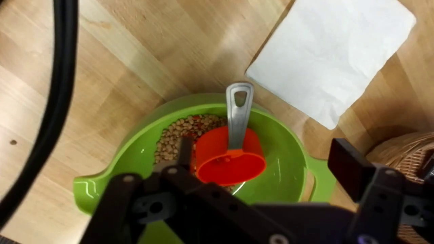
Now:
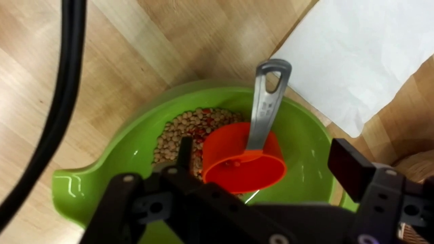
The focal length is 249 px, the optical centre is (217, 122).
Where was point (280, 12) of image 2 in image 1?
[253, 28]
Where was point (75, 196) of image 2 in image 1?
[93, 197]
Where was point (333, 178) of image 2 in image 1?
[304, 168]
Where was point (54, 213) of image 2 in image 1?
[75, 211]
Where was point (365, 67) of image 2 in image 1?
[334, 68]
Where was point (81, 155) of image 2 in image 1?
[93, 161]
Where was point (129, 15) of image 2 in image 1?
[124, 43]
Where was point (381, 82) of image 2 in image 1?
[351, 80]
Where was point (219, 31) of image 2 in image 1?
[202, 49]
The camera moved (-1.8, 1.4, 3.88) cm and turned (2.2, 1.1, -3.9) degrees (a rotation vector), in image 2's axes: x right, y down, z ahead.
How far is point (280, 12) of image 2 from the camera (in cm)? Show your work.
Match in image 1: (253, 28)
Lens distortion: small
Without the rotation = (253, 28) rotated by (-2.2, -1.1, 3.9) degrees = (254, 41)
Parallax in y = 41 - 12 = 29 px
Pixels from centre = 41 - 122 = -81 px
Depth = (focal length × move down - pixels from centre × move ahead) / parallax = (249 × 1.4 - (-81) × 3.88) / 29 = (348.6 - (-314.28)) / 29 = 662.88 / 29 = 22.9 cm
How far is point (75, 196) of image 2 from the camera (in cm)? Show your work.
Match in image 1: (93, 197)
Lens distortion: small
Without the rotation = (93, 197) rotated by (-2.2, -1.1, 3.9) degrees = (80, 199)
Parallax in x = 80 - 75 = 5 px, too small to triangulate
Depth ≈ 17.0 cm
